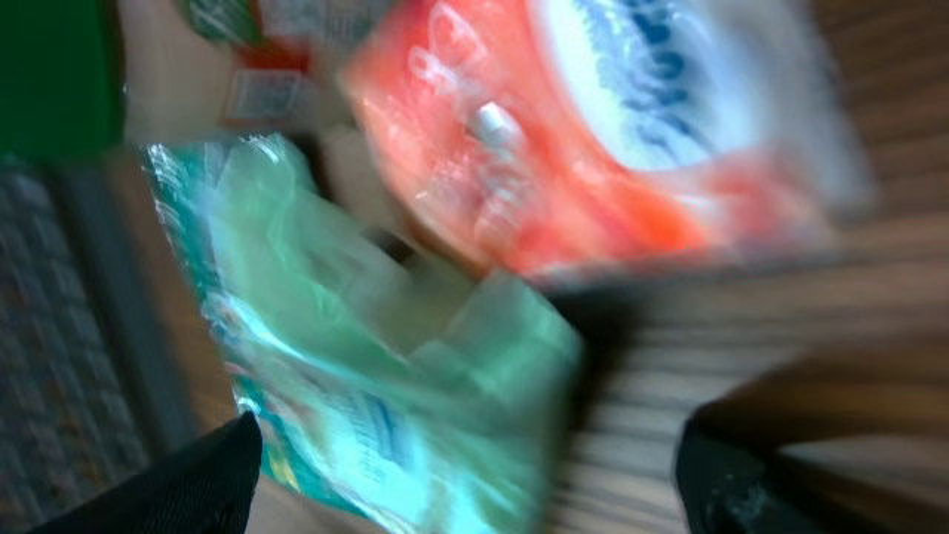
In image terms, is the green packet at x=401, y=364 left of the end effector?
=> Yes
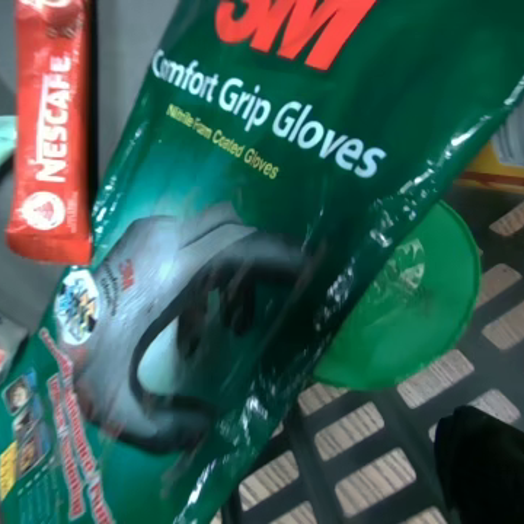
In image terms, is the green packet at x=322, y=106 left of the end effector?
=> No
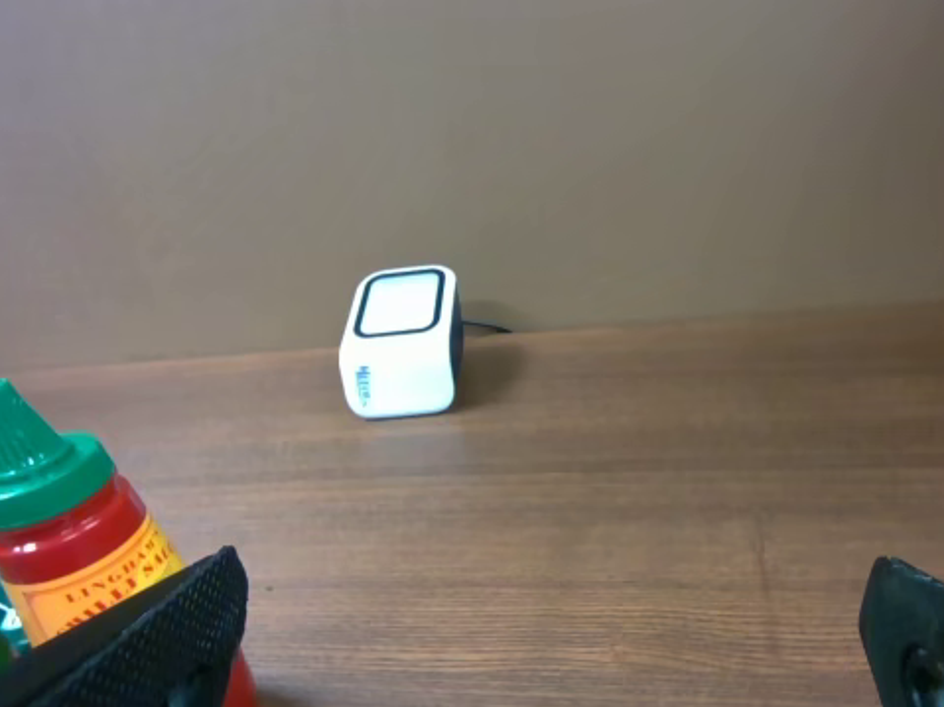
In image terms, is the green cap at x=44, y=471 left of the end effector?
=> Yes
